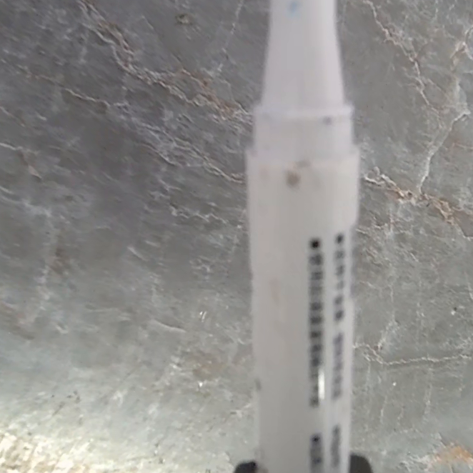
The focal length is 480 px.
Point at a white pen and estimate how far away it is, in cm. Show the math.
Location: (302, 156)
Opposite edges: (252, 276), (351, 276)
Span in the image = 351 - 252 = 99 px
Actual span ~ 1.2 cm
Distance from the camera = focal length * actual span / span in the image = 480 * 1.2 / 99 = 5.8 cm
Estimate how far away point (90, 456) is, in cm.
15.2
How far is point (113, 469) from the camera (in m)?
0.16
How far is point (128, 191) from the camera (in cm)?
14.7
